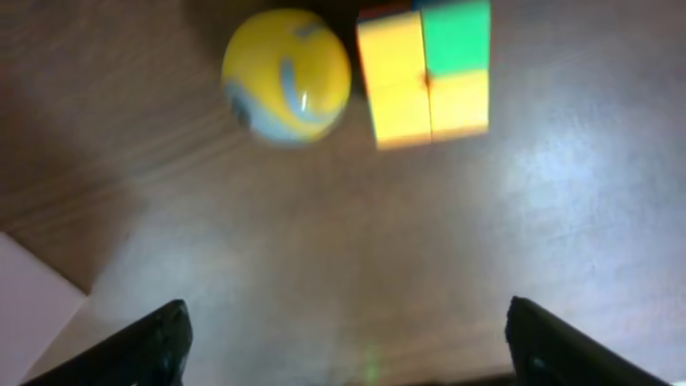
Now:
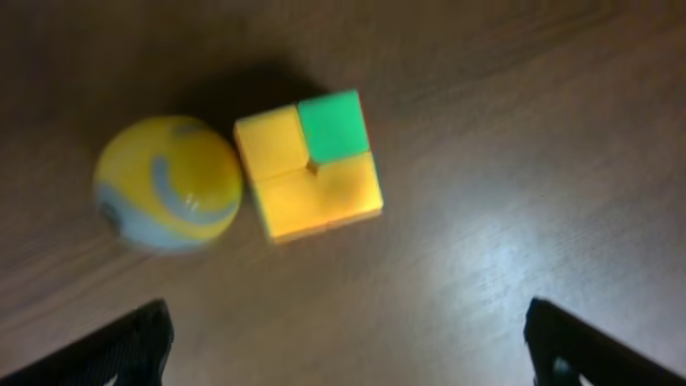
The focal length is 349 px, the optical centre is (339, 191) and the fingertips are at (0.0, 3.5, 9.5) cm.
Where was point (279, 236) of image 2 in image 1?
[384, 139]
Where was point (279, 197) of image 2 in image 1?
[389, 104]
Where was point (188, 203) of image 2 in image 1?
[304, 101]
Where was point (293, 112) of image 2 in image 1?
[417, 21]
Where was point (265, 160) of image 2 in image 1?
[381, 68]
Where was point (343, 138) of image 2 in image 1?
[463, 53]
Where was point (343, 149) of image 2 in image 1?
[461, 64]
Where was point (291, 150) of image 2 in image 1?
[409, 60]
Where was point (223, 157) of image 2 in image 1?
[337, 57]
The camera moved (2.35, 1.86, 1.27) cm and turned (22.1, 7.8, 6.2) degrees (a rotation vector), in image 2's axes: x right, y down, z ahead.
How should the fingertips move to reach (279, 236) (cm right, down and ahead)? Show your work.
Match in image 1: (384, 139)
Lens distortion: small
Without the rotation = (384, 139) rotated by (-22.1, -7.8, -6.2) degrees = (338, 273)
Shift in x = 338 - 279 = 59 px
Pixels from centre = 338 - 339 = -1 px
Depth = (focal length × move right - pixels from centre × move ahead) / shift = (349 × 2.35 - (-1) × 1.27) / 59 = (820.15 - (-1.27)) / 59 = 821.42 / 59 = 13.9 cm
Right of the camera = (x - centre x) × depth / focal length = (279 - 339) × 13.9 / 349 = -2.4 cm
Down from the camera = (y - centre y) × depth / focal length = (236 - 191) × 13.9 / 349 = 1.8 cm
From the fingertips = (right, down, depth) - fingertips = (-2.4, 1.8, 13.9) - (0.0, 3.5, 9.5) = (-2.4, -1.7, 4.4) cm
If I closed now, would that point be between the fingertips? no
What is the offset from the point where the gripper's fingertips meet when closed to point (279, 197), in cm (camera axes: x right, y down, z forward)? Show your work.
Match in image 1: (389, 104)
Lens distortion: small
Without the rotation = (389, 104) rotated by (-22.1, -7.8, -6.2) degrees = (338, 239)
Shift in x = 338 - 279 = 59 px
Pixels from centre = 338 - 339 = -1 px
Depth = (focal length × move right - pixels from centre × move ahead) / shift = (349 × 2.35 - (-1) × 1.27) / 59 = (820.15 - (-1.27)) / 59 = 821.42 / 59 = 13.9 cm
Right of the camera = (x - centre x) × depth / focal length = (279 - 339) × 13.9 / 349 = -2.4 cm
Down from the camera = (y - centre y) × depth / focal length = (197 - 191) × 13.9 / 349 = 0.2 cm
From the fingertips = (right, down, depth) - fingertips = (-2.4, 0.2, 13.9) - (0.0, 3.5, 9.5) = (-2.4, -3.3, 4.4) cm
If I closed now, would that point be between the fingertips? no
